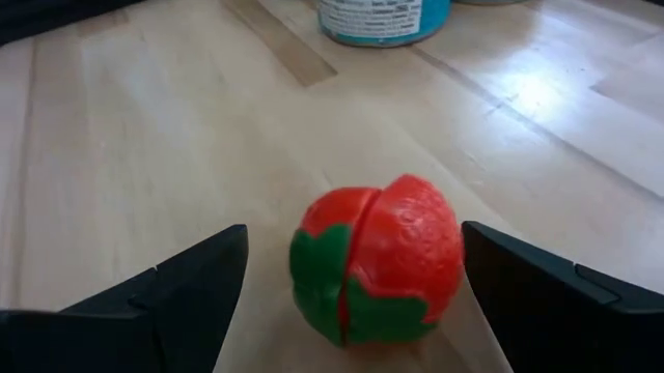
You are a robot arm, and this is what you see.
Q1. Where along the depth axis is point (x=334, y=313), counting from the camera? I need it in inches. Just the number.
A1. 3.0

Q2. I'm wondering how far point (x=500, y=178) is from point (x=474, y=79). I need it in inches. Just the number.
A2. 2.6

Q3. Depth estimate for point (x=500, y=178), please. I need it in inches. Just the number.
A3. 5.2

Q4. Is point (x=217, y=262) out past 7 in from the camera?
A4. no

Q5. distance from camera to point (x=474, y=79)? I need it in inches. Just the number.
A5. 6.8

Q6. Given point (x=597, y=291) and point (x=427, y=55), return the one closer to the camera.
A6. point (x=597, y=291)

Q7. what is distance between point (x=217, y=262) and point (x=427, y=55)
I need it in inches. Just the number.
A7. 6.5

